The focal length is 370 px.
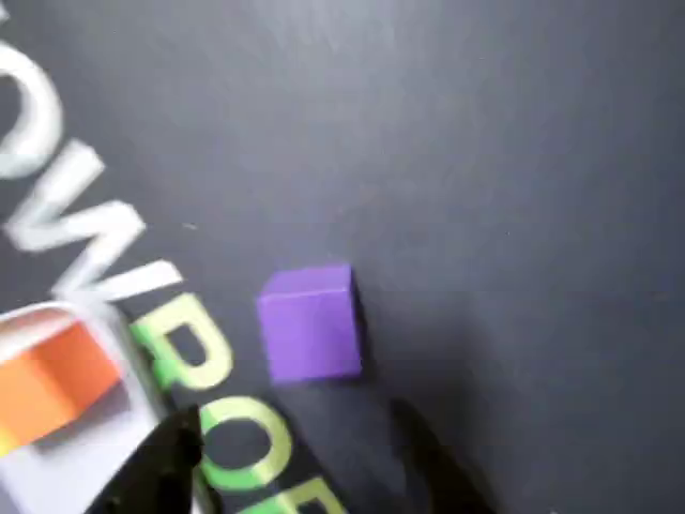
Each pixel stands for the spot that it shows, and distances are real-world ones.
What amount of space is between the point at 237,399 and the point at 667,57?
16.1 centimetres

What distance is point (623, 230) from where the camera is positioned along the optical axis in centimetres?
10.8

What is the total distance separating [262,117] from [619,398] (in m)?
0.143

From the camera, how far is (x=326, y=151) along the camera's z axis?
0.105 m

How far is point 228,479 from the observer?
136mm

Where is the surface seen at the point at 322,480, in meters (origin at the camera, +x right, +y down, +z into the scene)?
(-0.006, 0.079, 0.135)

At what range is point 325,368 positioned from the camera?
3.74 inches

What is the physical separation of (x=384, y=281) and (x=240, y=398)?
0.064 m

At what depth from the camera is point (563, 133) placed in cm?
10.2

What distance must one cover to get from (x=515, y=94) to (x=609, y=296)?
0.219ft

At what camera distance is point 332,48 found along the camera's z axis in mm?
98

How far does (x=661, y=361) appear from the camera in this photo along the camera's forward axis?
11.8cm

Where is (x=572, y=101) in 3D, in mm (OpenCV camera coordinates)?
(62, -43, 99)

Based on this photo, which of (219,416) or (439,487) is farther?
(219,416)

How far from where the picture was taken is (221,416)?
0.129 meters

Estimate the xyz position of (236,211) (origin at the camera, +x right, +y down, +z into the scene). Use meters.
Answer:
(-0.031, -0.015, 0.110)

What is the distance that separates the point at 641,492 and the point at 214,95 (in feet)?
0.643

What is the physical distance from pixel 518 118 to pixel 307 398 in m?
0.107

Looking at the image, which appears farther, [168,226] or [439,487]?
[168,226]

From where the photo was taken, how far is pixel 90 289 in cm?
11.8
